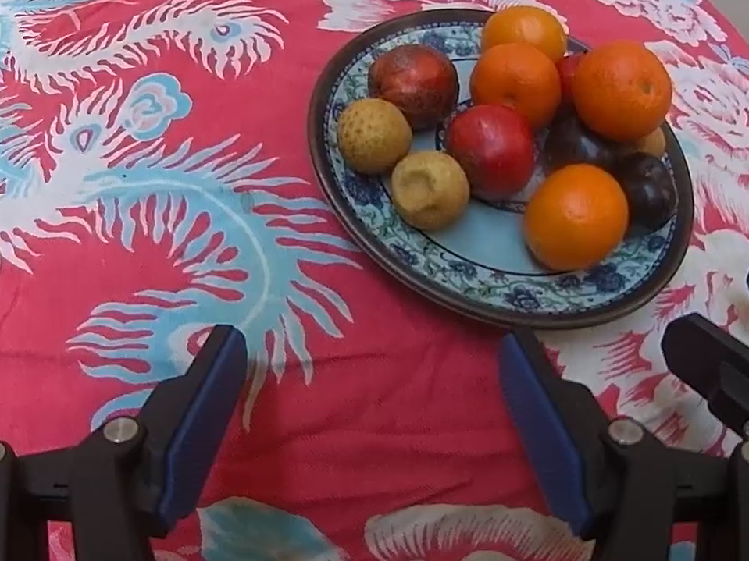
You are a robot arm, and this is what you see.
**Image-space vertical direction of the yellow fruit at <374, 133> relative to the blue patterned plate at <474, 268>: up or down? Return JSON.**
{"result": "up"}

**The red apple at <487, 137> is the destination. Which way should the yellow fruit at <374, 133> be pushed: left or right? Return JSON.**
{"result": "right"}

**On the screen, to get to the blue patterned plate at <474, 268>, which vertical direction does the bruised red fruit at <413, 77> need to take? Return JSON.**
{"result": "down"}

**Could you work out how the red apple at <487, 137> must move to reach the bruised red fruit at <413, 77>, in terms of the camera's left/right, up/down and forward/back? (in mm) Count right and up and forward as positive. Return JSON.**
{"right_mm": -21, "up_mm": 22, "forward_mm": 12}

